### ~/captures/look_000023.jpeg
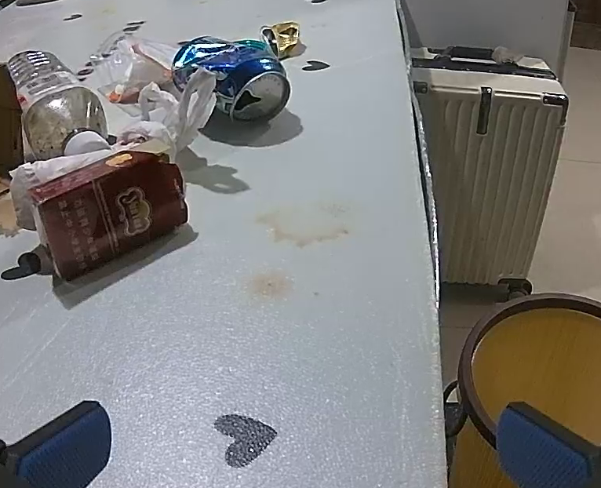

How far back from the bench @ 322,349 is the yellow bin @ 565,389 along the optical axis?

about 40.6 centimeters

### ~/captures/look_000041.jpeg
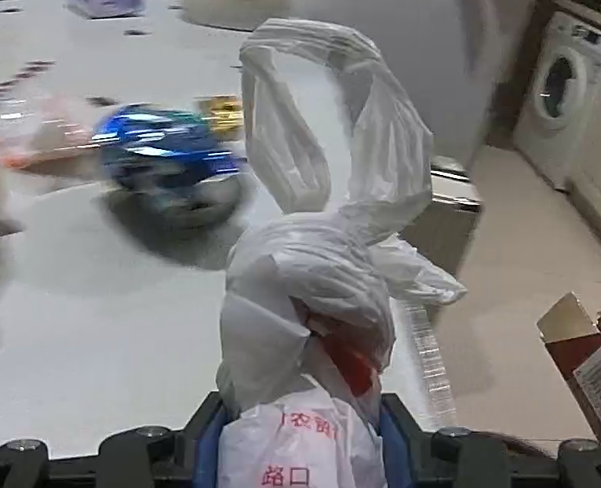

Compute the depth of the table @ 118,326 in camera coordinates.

about 28.2 centimeters

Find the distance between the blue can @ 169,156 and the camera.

about 32.5 centimeters

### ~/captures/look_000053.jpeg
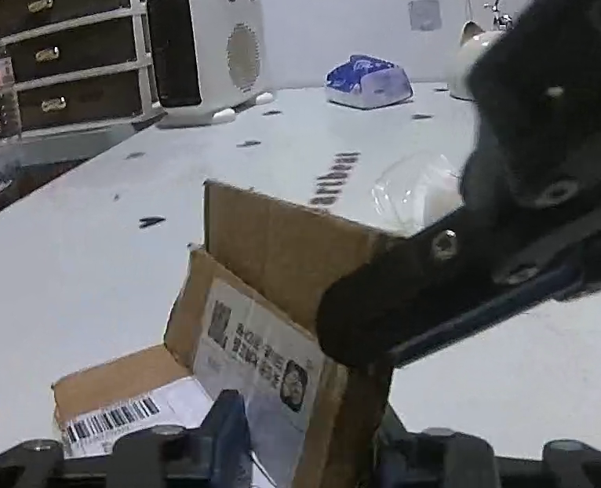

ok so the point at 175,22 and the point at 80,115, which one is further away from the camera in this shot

the point at 80,115

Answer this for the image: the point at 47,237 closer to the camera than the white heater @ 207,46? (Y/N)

Y

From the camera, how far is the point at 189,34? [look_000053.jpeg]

about 77.4 centimeters

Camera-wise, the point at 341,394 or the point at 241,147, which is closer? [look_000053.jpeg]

the point at 341,394

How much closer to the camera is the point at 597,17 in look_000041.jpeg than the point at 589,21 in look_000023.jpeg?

45.2 centimeters

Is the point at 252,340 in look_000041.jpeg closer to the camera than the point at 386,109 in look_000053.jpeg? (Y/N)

Y

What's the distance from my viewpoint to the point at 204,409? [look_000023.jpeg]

about 25.5 centimeters

